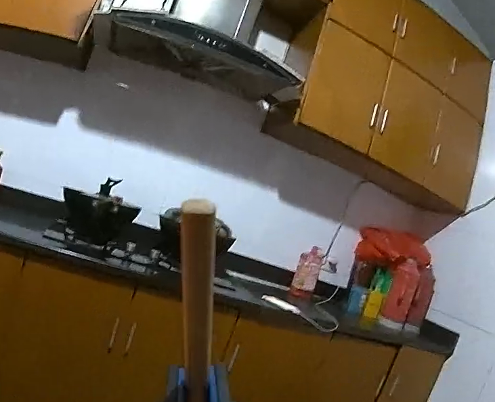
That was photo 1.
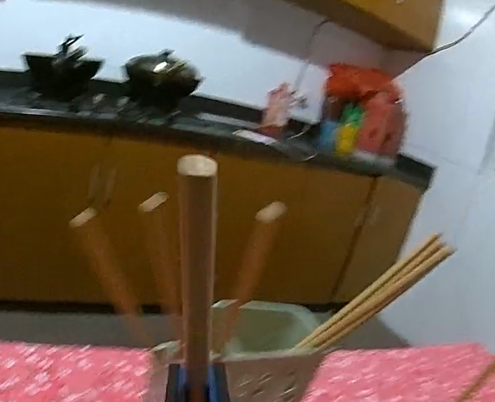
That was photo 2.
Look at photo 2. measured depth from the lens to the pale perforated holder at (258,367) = 0.9 ft
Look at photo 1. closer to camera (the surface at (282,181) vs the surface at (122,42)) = The surface at (122,42)
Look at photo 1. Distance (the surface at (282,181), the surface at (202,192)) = 1.4 ft
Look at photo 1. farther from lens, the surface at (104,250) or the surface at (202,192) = The surface at (202,192)
